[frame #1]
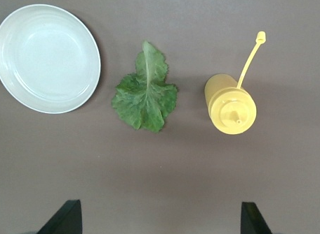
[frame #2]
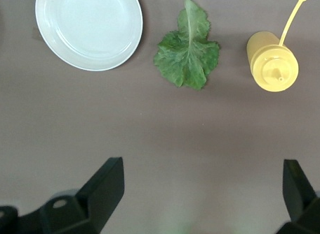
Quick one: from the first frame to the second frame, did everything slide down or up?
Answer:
up
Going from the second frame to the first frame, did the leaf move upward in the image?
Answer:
no
